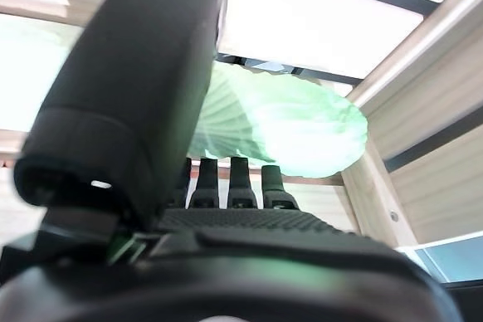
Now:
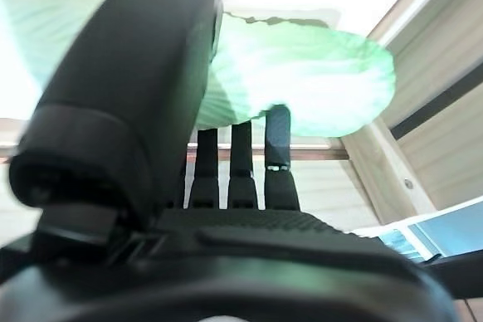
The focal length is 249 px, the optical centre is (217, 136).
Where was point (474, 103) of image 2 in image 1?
[460, 150]
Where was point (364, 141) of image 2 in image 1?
[358, 171]
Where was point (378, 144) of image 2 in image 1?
[371, 175]
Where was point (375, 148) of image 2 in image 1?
[367, 178]
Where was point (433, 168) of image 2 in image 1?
[419, 205]
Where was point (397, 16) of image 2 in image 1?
[396, 60]
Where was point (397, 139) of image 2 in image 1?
[389, 171]
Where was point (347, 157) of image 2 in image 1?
[342, 183]
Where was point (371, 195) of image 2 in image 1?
[359, 222]
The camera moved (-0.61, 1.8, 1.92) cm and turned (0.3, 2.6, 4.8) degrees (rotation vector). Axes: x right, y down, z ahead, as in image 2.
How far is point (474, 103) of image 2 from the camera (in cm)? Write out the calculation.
In image 1: (460, 150)
Lens distortion: small
With the camera's turn undone = (460, 150) rotated by (-0.3, -2.6, -4.8) degrees = (439, 132)
Disparity in x = 439 − 474 = -35 px
Pixels from centre = 439 − 217 = 222 px
Depth = (focal length × move right − pixels from centre × move ahead) ÷ disparity = (249 × (-0.61) − 222 × 1.92) ÷ (-35) = (-151.89 − 426.24) ÷ (-35) = -578.13 ÷ (-35) = 16.5 cm
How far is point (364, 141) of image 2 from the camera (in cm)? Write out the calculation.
In image 1: (358, 171)
Lens distortion: small
With the camera's turn undone = (358, 171) rotated by (-0.3, -2.6, -4.8) degrees = (346, 160)
Disparity in y = 160 − 141 = 19 px
Pixels from centre = 160 − 136 = 24 px
Depth = (focal length × move down − pixels from centre × move ahead) ÷ disparity = (249 × 1.8 − 24 × 1.92) ÷ 19 = (448.2 − 46.08) ÷ 19 = 402.12 ÷ 19 = 21.2 cm
